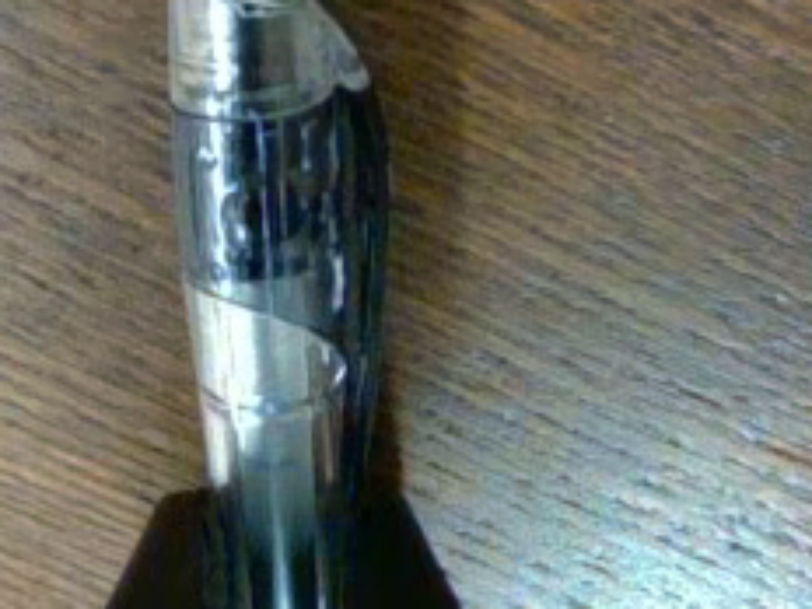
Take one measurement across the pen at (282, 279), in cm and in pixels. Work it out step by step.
Actual size ≈ 1.5 cm
Endpoints: (184, 282), (383, 276)
Size in pixels = √((383 − 184)² + (282 − 276)²) = 199 px
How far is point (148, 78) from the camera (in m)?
0.09
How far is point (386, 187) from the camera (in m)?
0.09
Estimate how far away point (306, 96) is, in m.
0.08
